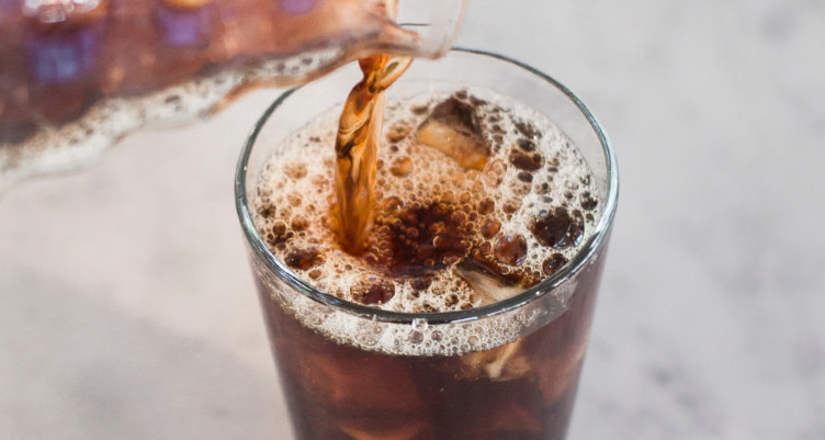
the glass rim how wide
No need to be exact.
Around 8 cm.
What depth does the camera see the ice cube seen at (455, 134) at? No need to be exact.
Around 38 cm.
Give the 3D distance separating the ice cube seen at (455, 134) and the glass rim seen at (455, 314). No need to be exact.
Around 7 cm.
